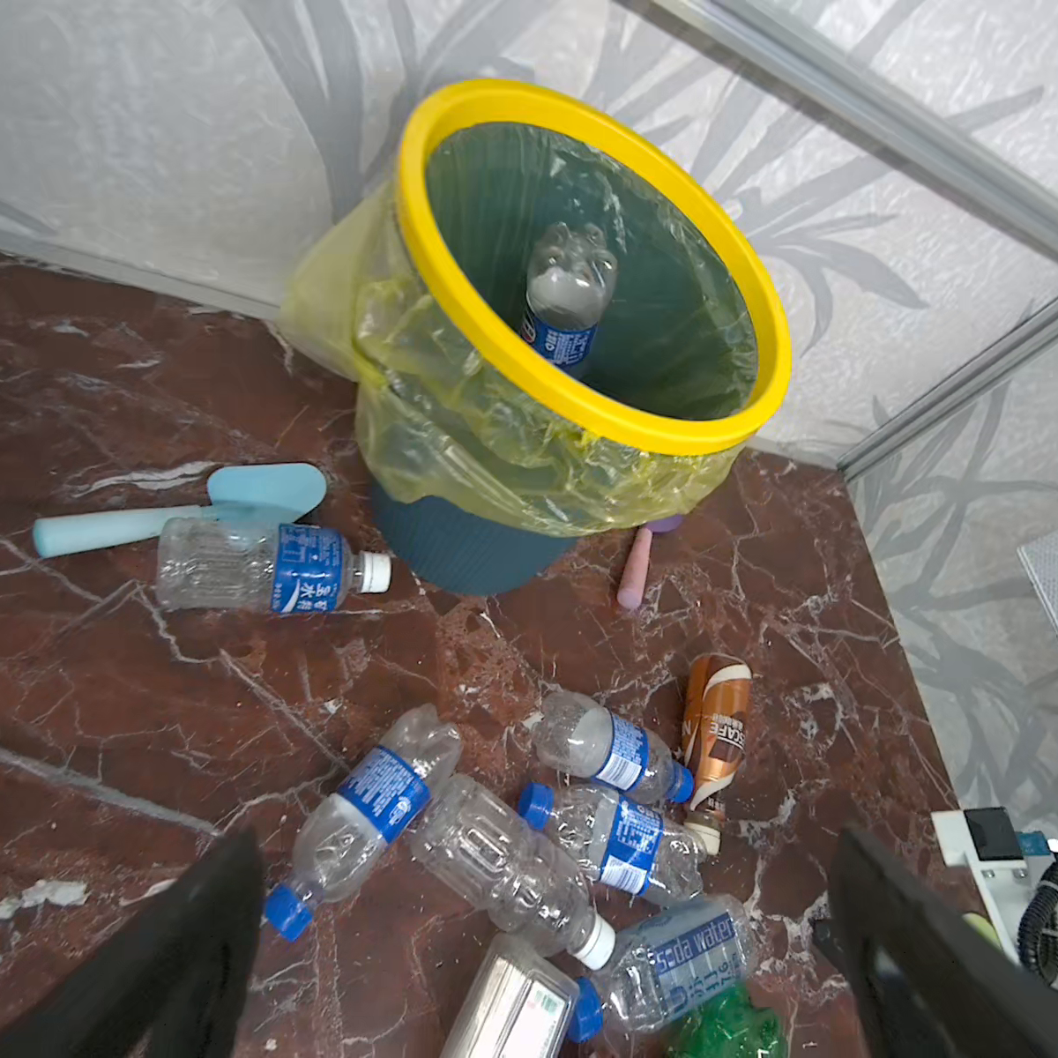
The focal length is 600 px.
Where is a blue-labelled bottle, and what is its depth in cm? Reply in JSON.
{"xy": [363, 817], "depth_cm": 39.4}
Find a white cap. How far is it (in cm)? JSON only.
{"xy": [598, 949], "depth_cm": 43.0}
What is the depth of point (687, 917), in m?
0.459
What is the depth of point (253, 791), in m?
0.420
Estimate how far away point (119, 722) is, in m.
0.405
